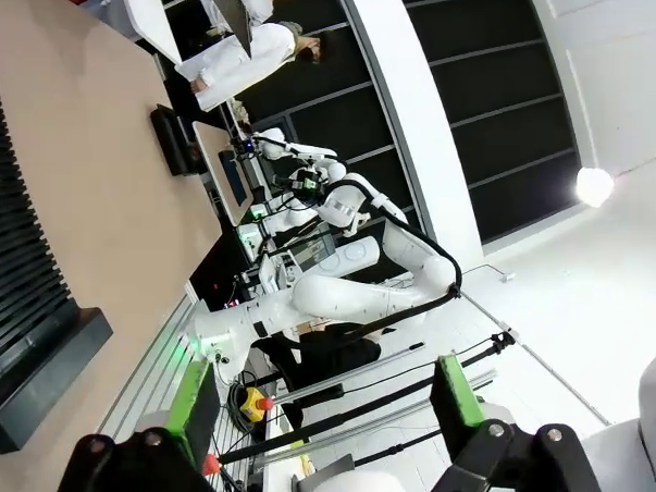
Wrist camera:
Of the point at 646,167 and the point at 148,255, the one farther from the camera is the point at 646,167.
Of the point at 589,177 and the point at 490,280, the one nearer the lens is the point at 589,177.
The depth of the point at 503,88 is 16.8 ft.
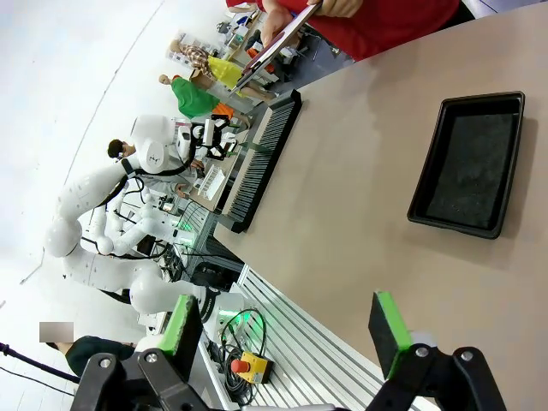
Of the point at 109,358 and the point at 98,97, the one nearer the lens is the point at 109,358.
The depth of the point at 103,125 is 14.8 ft.
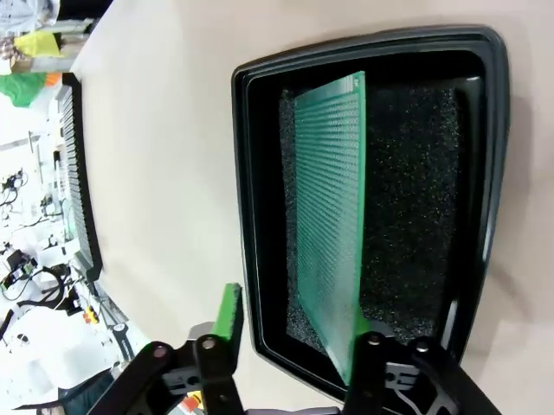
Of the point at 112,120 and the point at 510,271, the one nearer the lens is the point at 510,271.
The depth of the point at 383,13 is 0.4 ft.
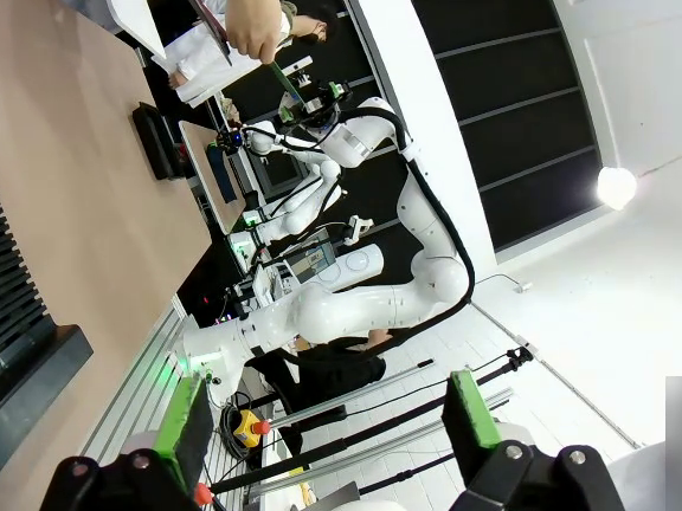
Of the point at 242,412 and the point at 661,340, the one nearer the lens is the point at 242,412.
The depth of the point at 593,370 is 10.1 ft.
